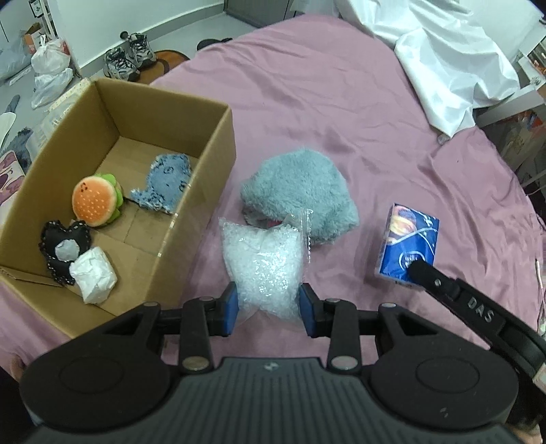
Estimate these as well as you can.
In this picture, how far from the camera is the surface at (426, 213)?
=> 277 mm
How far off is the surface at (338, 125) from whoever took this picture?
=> 298 mm
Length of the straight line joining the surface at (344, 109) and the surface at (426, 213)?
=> 176 mm
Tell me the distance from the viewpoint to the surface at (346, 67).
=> 348 mm
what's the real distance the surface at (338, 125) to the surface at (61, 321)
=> 346 mm
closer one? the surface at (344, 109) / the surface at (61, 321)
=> the surface at (61, 321)
